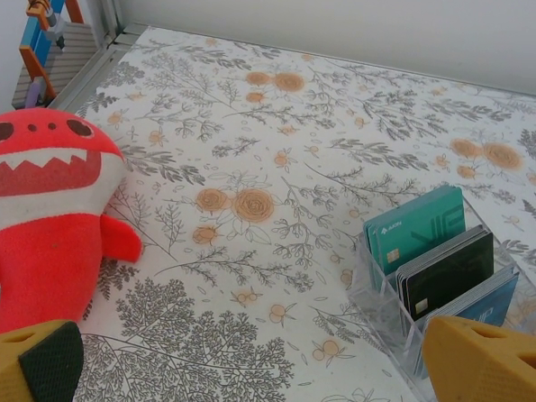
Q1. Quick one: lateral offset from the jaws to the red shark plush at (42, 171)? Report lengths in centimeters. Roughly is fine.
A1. 15 cm left

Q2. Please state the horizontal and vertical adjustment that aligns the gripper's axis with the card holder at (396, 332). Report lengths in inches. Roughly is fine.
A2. 4 in right; 5 in down

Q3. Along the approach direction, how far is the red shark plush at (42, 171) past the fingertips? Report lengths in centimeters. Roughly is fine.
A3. 16 cm

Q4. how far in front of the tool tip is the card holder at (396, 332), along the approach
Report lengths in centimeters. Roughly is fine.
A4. 12 cm

